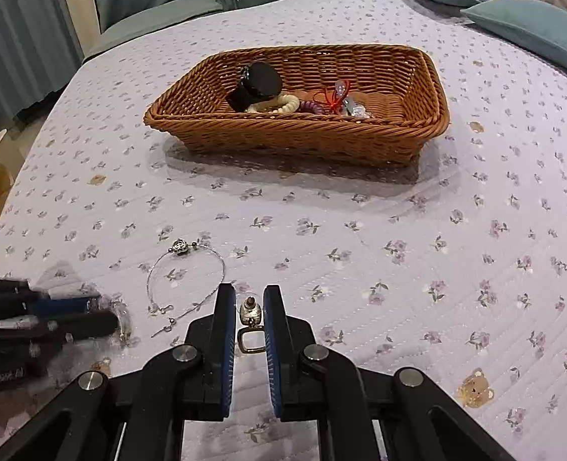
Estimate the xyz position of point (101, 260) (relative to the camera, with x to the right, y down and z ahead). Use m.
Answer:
(-0.153, 0.027, 0.226)

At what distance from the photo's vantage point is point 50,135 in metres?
0.419

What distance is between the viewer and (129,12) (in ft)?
5.259

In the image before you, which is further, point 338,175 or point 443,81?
point 443,81

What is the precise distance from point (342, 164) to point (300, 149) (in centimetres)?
4.1

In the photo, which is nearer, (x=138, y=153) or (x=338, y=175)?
(x=338, y=175)

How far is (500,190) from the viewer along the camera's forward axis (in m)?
0.224

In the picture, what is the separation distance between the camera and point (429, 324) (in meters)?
0.165

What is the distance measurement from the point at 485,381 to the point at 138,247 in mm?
267

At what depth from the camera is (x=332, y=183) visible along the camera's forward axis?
262 mm

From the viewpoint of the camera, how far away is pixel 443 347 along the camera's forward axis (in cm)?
15.3

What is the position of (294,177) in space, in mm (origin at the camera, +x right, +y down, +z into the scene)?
(10, -47, 273)

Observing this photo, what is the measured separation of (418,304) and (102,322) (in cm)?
20.3

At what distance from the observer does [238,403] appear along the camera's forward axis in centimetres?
14.8

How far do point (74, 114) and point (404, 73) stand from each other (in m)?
0.566

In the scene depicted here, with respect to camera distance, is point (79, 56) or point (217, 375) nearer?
point (217, 375)

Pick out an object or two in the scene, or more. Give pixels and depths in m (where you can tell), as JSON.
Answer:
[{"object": "bed", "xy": [450, 282], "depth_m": 0.180}, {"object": "silver bracelet", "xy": [187, 277]}, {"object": "small metal charm", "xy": [250, 312], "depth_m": 0.123}]

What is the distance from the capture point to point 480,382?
13.3cm
